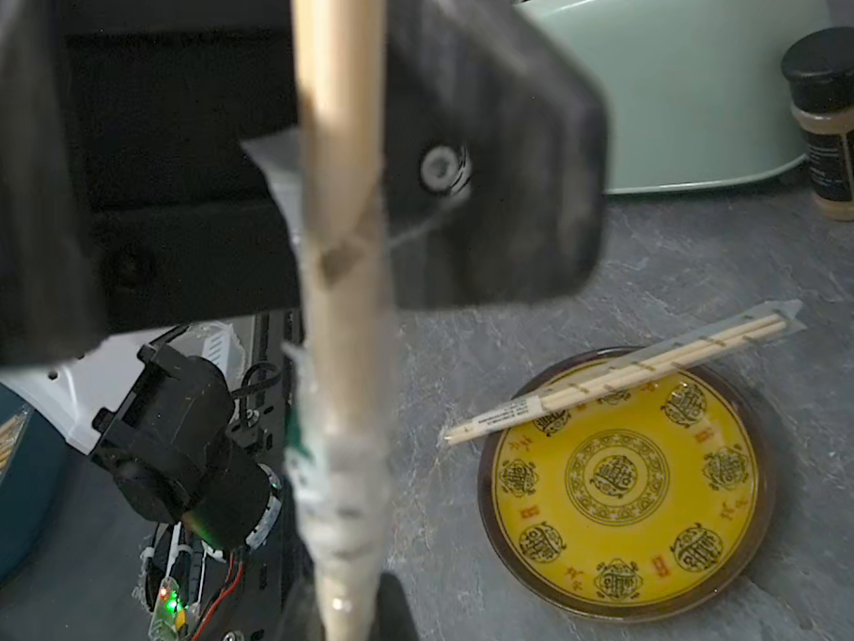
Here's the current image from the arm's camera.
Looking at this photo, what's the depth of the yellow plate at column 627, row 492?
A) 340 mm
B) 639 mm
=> A
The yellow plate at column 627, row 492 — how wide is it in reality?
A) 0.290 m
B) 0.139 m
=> B
